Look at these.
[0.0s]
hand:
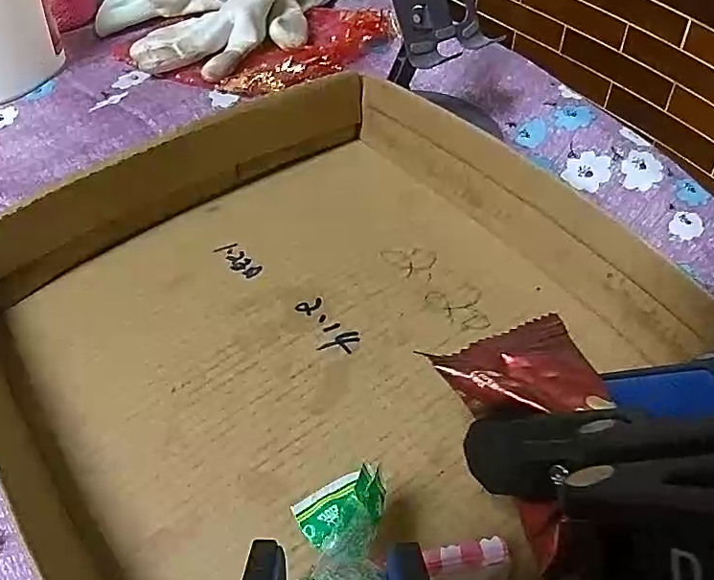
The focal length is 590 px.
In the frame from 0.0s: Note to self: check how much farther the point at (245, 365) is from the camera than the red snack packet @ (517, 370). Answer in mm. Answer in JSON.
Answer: {"estimate_mm": 48}
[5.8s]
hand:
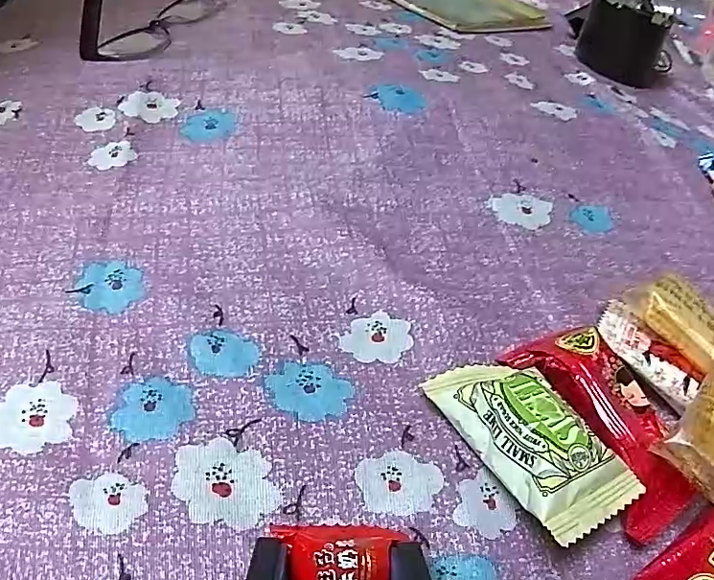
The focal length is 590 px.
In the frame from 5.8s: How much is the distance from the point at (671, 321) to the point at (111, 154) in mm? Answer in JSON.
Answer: {"estimate_mm": 211}
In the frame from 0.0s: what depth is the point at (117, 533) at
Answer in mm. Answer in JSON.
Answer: {"estimate_mm": 151}
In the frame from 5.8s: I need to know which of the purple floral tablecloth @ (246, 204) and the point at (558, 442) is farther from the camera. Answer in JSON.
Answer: {"estimate": "purple floral tablecloth @ (246, 204)"}
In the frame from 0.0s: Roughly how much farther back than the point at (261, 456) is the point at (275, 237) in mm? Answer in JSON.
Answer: {"estimate_mm": 69}
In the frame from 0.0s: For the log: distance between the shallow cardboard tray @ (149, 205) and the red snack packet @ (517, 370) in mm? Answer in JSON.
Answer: {"estimate_mm": 166}
